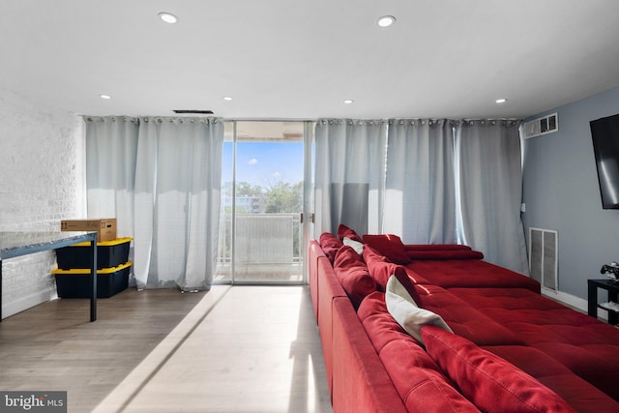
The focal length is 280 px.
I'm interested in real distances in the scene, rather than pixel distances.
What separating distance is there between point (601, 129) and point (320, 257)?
3.08m

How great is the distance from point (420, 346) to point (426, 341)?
0.11ft

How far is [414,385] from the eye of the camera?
77 centimetres

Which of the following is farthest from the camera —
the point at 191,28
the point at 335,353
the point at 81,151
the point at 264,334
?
the point at 81,151

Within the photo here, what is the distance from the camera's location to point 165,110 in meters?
3.56

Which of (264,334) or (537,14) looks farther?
(264,334)

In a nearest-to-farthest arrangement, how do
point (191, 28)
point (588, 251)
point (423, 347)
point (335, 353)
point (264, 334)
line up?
point (423, 347), point (335, 353), point (191, 28), point (264, 334), point (588, 251)

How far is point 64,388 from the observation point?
1.84 m

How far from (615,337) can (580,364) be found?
0.47m

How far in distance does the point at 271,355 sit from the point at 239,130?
3.06 metres

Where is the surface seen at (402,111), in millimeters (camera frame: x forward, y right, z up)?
(3574, 1209, 1227)

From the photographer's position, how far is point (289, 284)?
398 centimetres

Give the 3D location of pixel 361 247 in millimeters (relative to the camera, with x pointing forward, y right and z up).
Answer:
(2600, 487, -383)

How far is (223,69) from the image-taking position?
2.43 m

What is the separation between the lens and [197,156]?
3869 millimetres

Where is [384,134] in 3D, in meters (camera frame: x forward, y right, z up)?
(3.98, 1.08, 1.03)

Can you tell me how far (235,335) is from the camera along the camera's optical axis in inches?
101

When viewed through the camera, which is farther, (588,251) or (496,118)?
(496,118)

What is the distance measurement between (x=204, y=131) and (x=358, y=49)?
102 inches

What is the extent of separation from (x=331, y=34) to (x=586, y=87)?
2790 mm

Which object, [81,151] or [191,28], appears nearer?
[191,28]

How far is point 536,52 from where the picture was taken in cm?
214

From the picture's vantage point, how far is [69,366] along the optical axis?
2.07m
